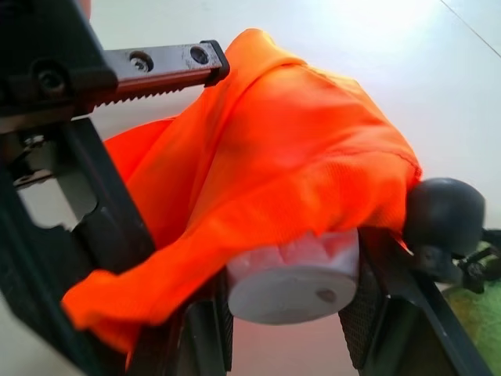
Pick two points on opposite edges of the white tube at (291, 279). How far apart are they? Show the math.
Actual span ≈ 2.8 cm
Edge pixels: (229, 286), (357, 273)
Span in the image = √((357 − 229)² + (286 − 273)²) = 129 px
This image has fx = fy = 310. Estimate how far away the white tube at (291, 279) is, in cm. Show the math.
Distance from the camera = focal length × actual span / span in the image = 310 × 2.8 / 129 = 6.7 cm
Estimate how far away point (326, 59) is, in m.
0.240
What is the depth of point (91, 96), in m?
0.071
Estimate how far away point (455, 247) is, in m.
0.064
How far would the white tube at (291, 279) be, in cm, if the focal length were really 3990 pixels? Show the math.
Distance from the camera = focal length × actual span / span in the image = 3990 × 2.8 / 129 = 86.6 cm
